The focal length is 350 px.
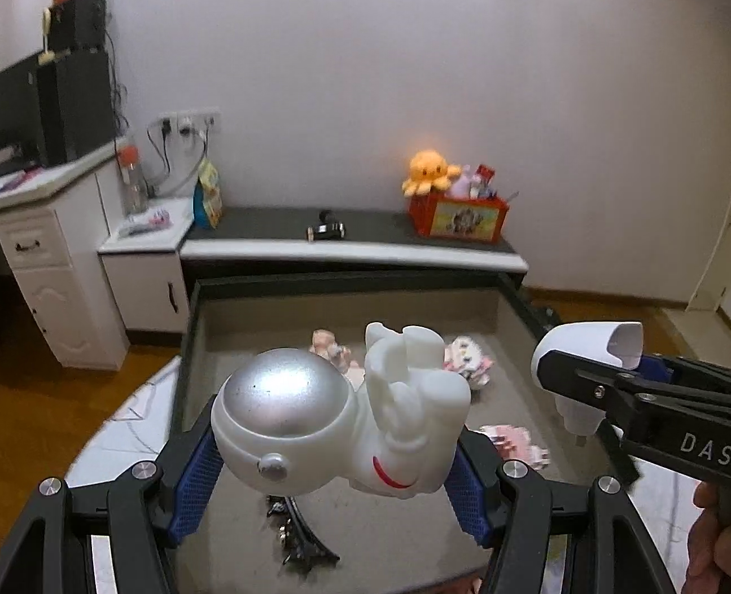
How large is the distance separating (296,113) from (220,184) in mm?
396

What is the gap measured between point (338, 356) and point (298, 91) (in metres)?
1.14

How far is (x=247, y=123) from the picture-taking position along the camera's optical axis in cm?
108.6

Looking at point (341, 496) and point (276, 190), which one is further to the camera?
point (276, 190)

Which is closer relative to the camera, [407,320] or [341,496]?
[341,496]

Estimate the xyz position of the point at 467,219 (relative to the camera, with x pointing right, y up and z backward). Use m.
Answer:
(0.368, 0.276, -1.192)

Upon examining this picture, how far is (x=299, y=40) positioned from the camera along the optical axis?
0.94m

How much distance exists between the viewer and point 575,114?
1172 mm

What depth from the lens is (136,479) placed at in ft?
0.20

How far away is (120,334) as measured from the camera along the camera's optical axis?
1.05m

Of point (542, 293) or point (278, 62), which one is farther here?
point (542, 293)

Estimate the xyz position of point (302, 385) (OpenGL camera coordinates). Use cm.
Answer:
(-1.6, -2.3, -8.7)

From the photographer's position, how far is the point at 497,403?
0.867 ft

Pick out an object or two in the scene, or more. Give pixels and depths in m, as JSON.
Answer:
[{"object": "black hair clip", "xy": [303, 536], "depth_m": 0.158}, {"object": "tray", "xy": [514, 300], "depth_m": 0.305}]

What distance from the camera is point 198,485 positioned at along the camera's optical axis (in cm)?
7.3

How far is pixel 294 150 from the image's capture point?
1.18 metres

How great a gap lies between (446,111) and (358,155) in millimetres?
380

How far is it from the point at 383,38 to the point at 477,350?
46.01 inches
